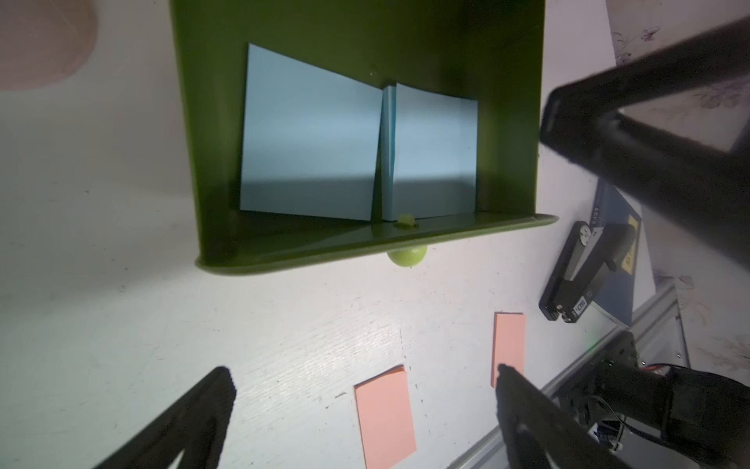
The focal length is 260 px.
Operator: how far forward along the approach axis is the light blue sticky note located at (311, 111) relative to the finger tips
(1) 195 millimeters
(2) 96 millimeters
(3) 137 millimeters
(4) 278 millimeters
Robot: 2
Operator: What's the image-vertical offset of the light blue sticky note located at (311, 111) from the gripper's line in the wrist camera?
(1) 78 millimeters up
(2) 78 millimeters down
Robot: 1
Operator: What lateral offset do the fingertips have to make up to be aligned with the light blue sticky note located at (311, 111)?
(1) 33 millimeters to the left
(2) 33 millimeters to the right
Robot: 1
